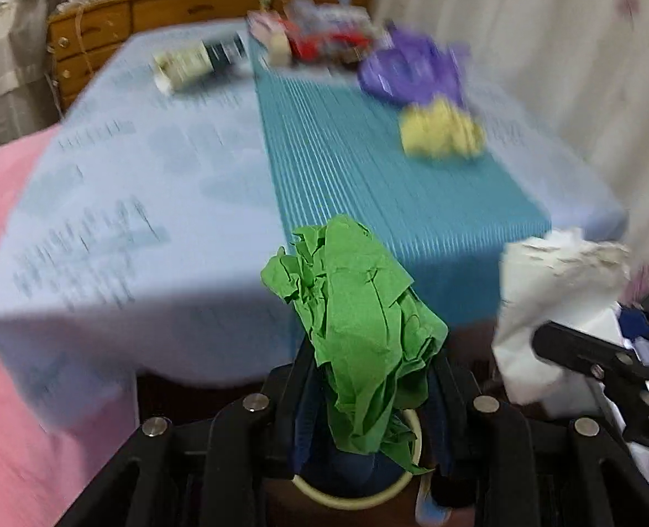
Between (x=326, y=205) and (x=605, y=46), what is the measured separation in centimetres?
49.8

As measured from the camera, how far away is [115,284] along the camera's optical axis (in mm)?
174

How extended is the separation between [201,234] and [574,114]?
551 millimetres

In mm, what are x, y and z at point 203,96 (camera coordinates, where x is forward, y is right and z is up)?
(325, -138, 180)

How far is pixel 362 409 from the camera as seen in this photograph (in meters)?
0.095

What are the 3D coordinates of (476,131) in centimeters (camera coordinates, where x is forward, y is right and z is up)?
(27.3, 13.8, 12.2)

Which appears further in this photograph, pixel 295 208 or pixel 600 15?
pixel 600 15

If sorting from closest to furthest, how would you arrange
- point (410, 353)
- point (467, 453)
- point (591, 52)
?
point (467, 453) → point (410, 353) → point (591, 52)

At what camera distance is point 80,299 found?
16.6 centimetres

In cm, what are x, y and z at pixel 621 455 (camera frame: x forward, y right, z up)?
(4.3, 6.2, -4.3)

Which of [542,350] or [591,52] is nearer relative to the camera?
[542,350]

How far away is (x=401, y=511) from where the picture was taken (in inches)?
23.84

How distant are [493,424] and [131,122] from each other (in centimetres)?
37.2

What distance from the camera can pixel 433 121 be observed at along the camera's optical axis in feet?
0.871

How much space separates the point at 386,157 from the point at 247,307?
170mm

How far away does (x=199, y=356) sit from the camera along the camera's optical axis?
23.5cm

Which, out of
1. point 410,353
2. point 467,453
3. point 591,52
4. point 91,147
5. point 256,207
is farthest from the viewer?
point 591,52

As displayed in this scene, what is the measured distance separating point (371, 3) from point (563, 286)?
124.4 centimetres

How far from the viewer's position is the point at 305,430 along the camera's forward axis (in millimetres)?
82

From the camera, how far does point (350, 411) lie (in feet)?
0.320

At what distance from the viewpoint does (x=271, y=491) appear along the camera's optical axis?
62.2 cm

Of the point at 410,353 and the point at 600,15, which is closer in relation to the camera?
the point at 410,353

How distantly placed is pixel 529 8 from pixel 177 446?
2.378ft
